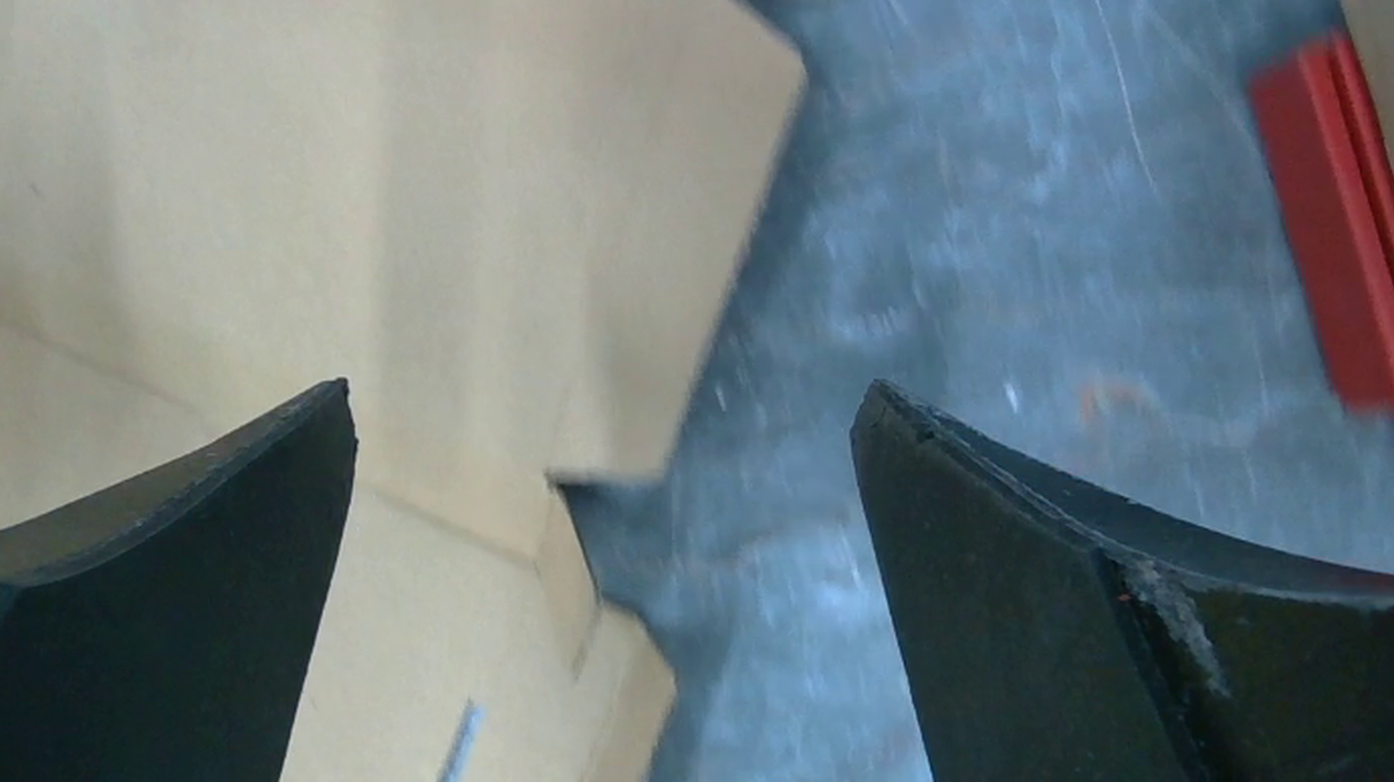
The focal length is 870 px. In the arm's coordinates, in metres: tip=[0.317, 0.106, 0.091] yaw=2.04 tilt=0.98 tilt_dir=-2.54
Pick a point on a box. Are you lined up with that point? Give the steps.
Box: pixel (339, 101)
Going straight down, the gripper lands at: (648, 392)
Gap right in the image ≈ -0.076 m
Gap up in the image ≈ 0.071 m
Image right, in the arm's axes = (cos(yaw), sin(yaw)) = (cos(2.04), sin(2.04)) = (-0.452, 0.892)
Image up, in the arm's axes = (-sin(yaw), cos(yaw)) = (-0.892, -0.452)
Move = gap right · image right + gap up · image up = -0.076 · (-0.452, 0.892) + 0.071 · (-0.892, -0.452) = (-0.029, -0.100) m
Target = tip + move = (0.317, 0.106) + (-0.029, -0.100) = (0.288, 0.006) m
Length of the move = √((-0.029)² + (-0.100)²) = 0.104 m
Lined up (within 0.02 m)? 0.104 ≥ 0.02, so no
